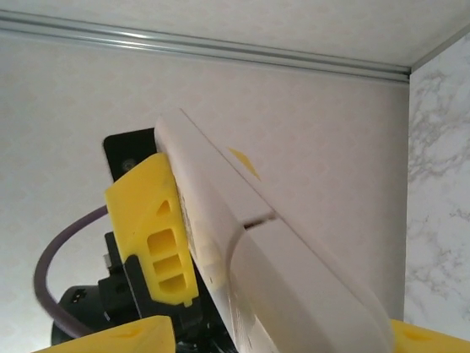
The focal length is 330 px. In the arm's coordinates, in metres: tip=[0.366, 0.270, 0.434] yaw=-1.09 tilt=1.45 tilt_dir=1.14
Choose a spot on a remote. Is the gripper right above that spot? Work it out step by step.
Remote: pixel (278, 279)
Going straight down, the gripper lands at: (271, 333)
Offset right in the image ≈ 0.038 m
Offset up in the image ≈ 0.005 m
Image right, in the arm's axes = (cos(yaw), sin(yaw)) = (cos(-1.09), sin(-1.09)) = (0.462, -0.887)
Image up, in the arm's axes = (-sin(yaw), cos(yaw)) = (0.887, 0.462)
Move = offset right × image right + offset up × image up = 0.038 × (0.462, -0.887) + 0.005 × (0.887, 0.462) = (0.022, -0.031) m
Target = tip + move = (0.366, 0.270) + (0.022, -0.031) = (0.388, 0.239) m
Length of the move = √(0.022² + (-0.031)²) = 0.038 m
Lined up (within 0.02 m)? 0.038 ≥ 0.02, so no
